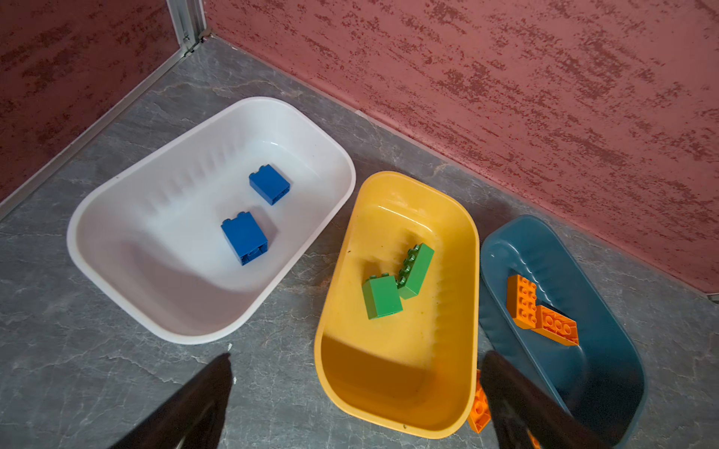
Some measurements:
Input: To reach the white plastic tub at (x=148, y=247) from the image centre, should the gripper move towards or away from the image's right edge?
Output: Away from
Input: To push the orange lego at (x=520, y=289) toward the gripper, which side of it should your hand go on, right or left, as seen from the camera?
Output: Right
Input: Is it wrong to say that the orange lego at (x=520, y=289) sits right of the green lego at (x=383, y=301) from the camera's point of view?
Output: No
